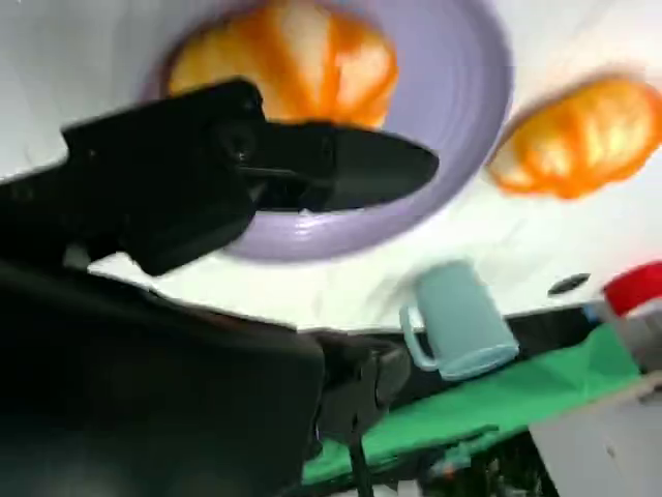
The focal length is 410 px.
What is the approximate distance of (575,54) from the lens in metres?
0.228

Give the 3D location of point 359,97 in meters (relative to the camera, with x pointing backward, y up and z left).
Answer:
(-0.178, 0.068, -0.012)

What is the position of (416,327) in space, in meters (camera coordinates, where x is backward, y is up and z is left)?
(-0.533, -0.099, -0.112)

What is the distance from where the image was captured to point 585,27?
21.5 centimetres

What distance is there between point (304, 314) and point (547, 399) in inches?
24.65

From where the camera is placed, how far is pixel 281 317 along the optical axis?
429 millimetres

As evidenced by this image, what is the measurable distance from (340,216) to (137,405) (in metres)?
0.241

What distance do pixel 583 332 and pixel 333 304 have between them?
0.682 m

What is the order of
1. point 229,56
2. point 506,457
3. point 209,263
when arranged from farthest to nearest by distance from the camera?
point 506,457, point 209,263, point 229,56

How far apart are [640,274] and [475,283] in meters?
0.298

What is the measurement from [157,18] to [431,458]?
129.9 centimetres

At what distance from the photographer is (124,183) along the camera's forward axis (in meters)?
0.069

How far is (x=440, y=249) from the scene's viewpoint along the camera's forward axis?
15.32 inches

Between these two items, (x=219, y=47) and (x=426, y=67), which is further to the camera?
(x=426, y=67)

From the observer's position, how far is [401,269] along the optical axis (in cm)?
40.4

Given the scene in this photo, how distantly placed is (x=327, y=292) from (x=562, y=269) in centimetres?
29.9

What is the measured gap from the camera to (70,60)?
0.172 metres

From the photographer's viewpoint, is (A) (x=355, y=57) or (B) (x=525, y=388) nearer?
(A) (x=355, y=57)

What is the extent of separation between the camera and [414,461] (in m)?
1.183

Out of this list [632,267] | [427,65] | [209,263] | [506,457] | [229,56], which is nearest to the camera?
[229,56]

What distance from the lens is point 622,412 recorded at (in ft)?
6.484

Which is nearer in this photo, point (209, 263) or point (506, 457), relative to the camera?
point (209, 263)

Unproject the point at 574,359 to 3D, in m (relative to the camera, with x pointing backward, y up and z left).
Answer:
(-0.832, -0.223, -0.504)
